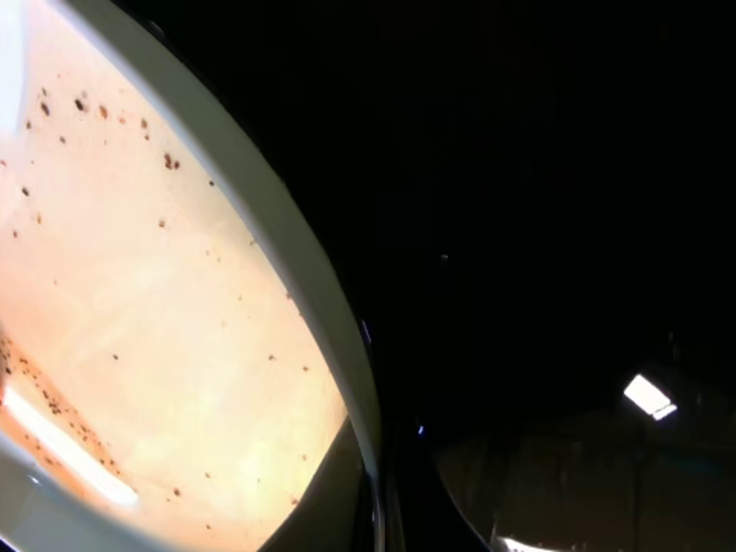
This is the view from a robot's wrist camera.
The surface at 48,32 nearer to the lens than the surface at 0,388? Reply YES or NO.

YES

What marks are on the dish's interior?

Small dark brown specks

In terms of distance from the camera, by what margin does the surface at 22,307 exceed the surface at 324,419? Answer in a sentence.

My estimate is 3.0 centimeters.

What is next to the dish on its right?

A dark, shiny surface

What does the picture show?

A close view of a pale-rimmed dish with a cream and peach interior dotted with dark specks, against a dark, shiny background with light reflections.

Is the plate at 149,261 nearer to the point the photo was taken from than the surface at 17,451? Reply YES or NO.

YES

